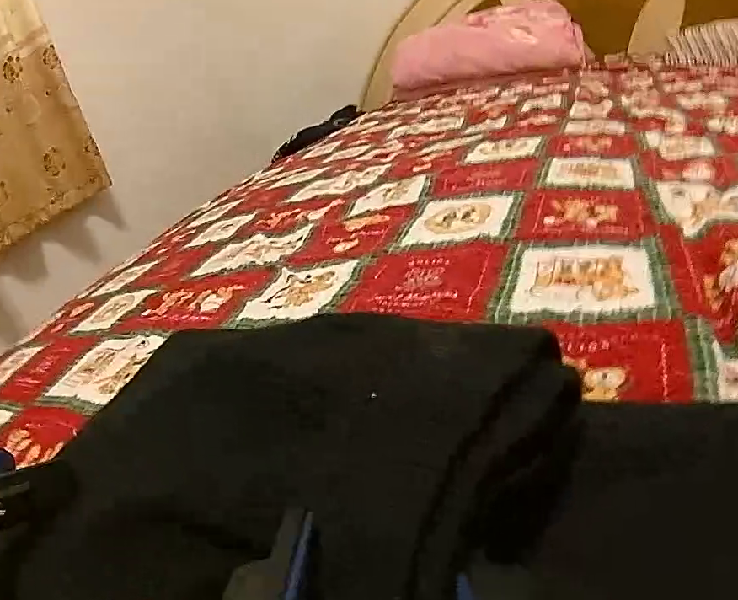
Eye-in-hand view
Operator: Which has the larger depth value, the surface at (431, 41) or the surface at (50, 348)?
Robot: The surface at (431, 41)
Operator: What is the Euclidean distance between the surface at (253, 575) and the surface at (431, 41)?
Robot: 160.0 cm
Operator: Which one's nearer, the surface at (438, 242) or the surface at (161, 152)?
Robot: The surface at (438, 242)
Operator: Checking: how far is the surface at (253, 575) from my camera right now?
Robot: 8.2 cm
Operator: The surface at (347, 66) is less than 360 cm from camera, true? Yes or no?
Robot: Yes
Operator: How far away does the surface at (664, 59) sit from the point where this was shot?
Robot: 119.5 cm
Operator: Please give distance of the surface at (50, 348) from the surface at (161, 152).
Robot: 146.6 cm
